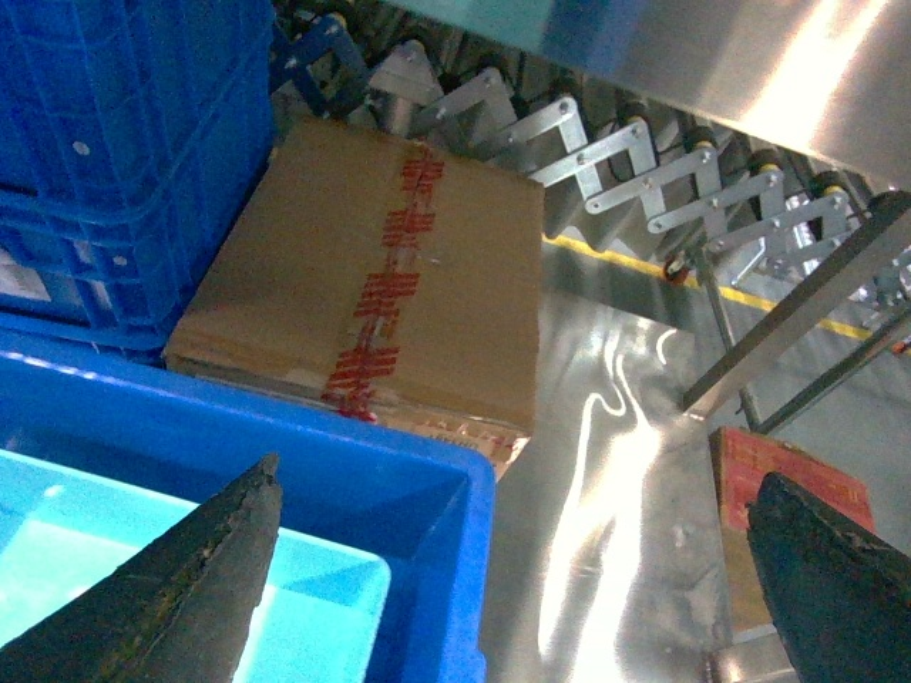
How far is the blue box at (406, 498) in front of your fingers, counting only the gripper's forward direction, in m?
~0.205 m

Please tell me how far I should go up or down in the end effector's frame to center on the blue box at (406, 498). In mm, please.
208 mm down

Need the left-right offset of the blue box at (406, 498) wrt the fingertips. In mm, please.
52 mm to the left

